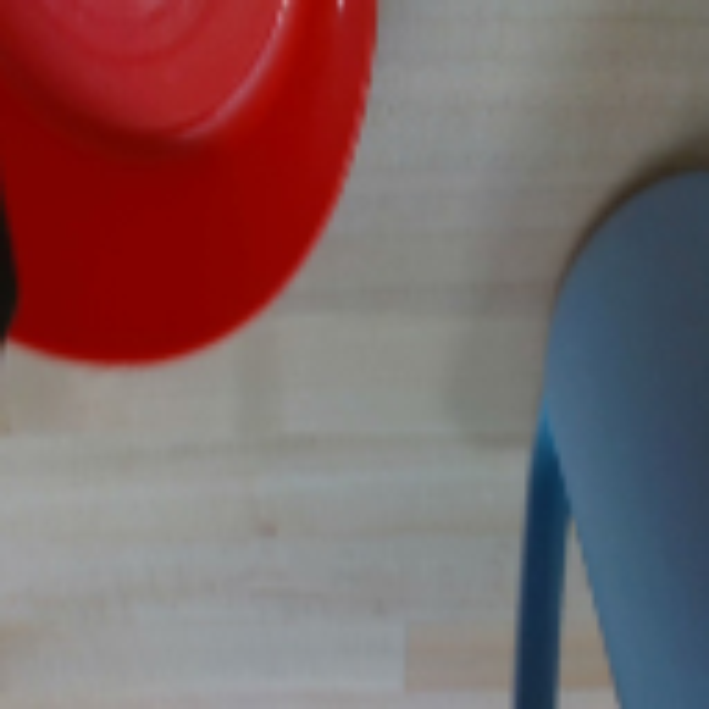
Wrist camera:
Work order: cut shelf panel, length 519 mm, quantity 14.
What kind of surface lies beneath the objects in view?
Pale, wood-grained boards
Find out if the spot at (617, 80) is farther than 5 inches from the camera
yes
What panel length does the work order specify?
519 mm
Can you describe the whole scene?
A shiny red, round-edged object with a recessed centre fills the upper left, and a matte blue object with a rounded end and a thin blue strip beside it enters from the right. Both are cut off by the frame, and a dark shape shows at the left edge. The pale, wood-grained surface between them is otherwise bare.
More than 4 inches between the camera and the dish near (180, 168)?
yes
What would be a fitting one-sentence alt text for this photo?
A glossy red dish-like object and a blue object, both partly out of frame, seen from above on a pale wooden surface.
